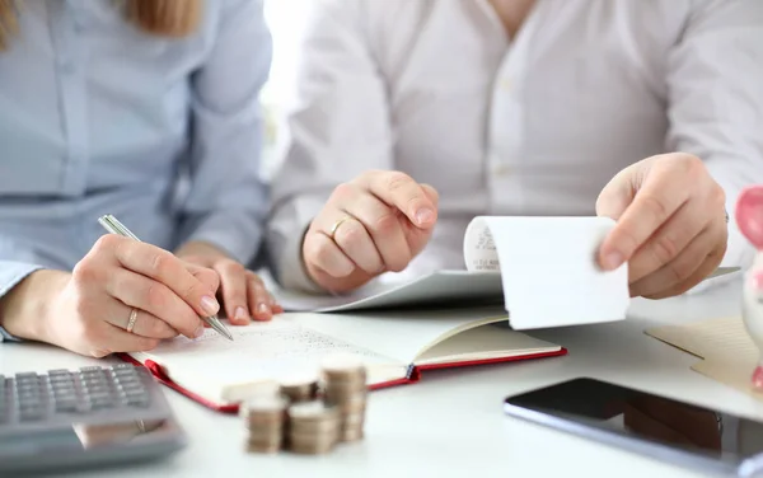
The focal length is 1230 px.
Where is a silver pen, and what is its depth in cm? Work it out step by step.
Location: (126, 233)
Edges: (101, 216), (232, 340)
Span in pixels = sqrt((232 - 101)^2 + (340 - 216)^2) = 180 px
Actual span ≈ 12.0 cm
Distance = focal length * actual span / span in pixels = 1230 * 12.0 / 180 = 82.0 cm
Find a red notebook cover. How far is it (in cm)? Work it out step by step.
Location: (380, 385)
Edges: (117, 355), (563, 351)
Span in pixels = sqrt((563 - 117)^2 + (355 - 351)^2) = 446 px
Actual span ≈ 26.8 cm
Distance = focal length * actual span / span in pixels = 1230 * 26.8 / 446 = 73.9 cm
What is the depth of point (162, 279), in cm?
77.7
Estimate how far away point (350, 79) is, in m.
1.21
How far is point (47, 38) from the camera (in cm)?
105.4
